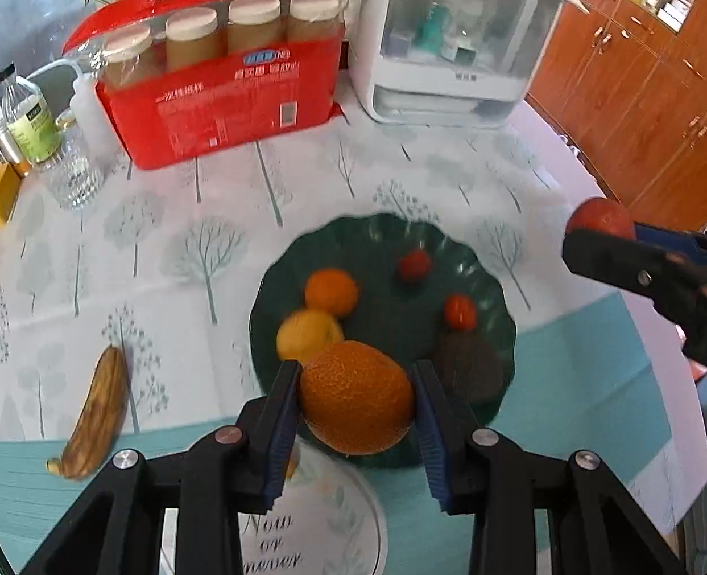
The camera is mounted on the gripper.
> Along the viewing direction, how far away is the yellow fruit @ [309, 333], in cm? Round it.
26 centimeters
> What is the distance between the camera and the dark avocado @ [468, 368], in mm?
261 millimeters
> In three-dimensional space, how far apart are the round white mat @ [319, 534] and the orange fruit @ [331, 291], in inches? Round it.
8 inches
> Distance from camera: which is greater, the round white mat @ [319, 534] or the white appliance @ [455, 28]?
The white appliance
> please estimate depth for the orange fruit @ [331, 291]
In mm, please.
295 millimeters
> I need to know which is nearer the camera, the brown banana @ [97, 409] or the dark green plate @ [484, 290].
The brown banana
